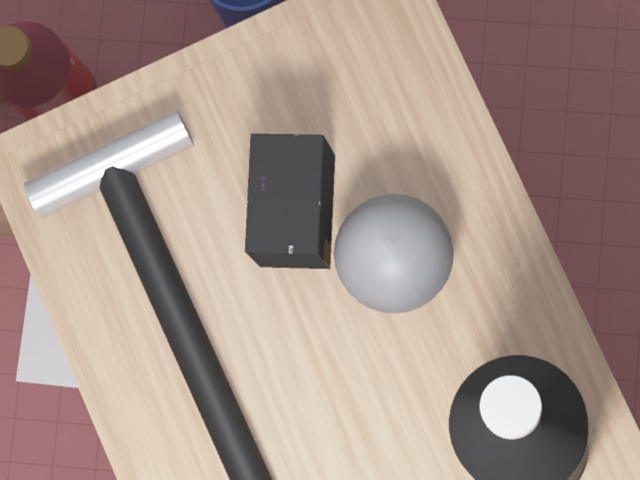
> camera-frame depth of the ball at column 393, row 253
It's 1.35 meters away.
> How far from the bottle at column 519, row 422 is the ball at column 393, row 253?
I'd say 0.27 meters.
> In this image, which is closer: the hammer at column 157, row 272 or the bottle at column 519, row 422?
Closer: the bottle
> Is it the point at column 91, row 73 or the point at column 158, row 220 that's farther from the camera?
The point at column 91, row 73, I'd say.
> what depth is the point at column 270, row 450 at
Around 1.42 meters.
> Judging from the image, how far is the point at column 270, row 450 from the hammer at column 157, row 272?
It's about 0.13 meters.
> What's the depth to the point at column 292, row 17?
Roughly 1.46 meters from the viewpoint.
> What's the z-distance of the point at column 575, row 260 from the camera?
Maybe 1.74 meters.
